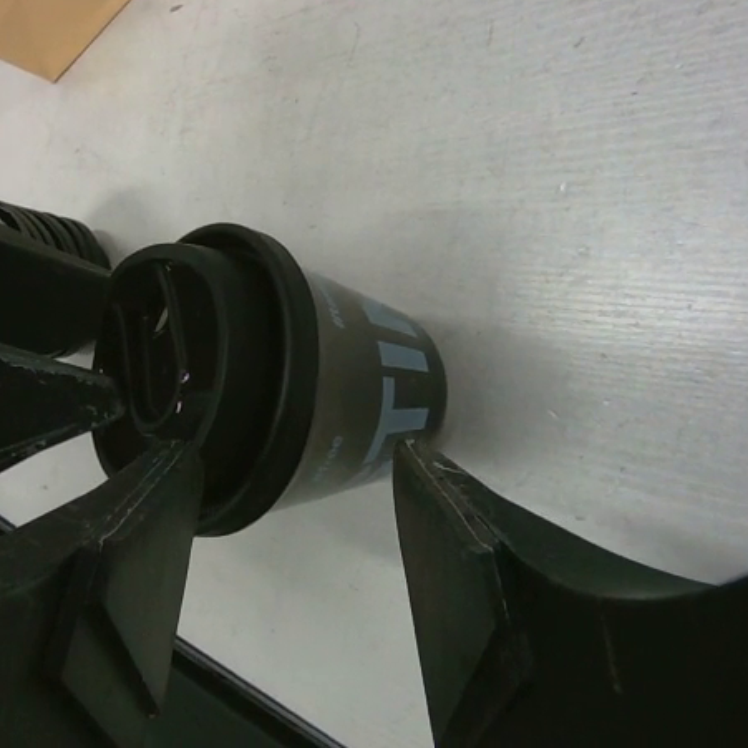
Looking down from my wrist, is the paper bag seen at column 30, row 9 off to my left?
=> Yep
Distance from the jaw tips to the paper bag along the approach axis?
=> 36.6 cm from the fingertips.
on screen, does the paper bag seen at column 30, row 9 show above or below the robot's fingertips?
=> In the shot, the paper bag seen at column 30, row 9 is above the robot's fingertips.
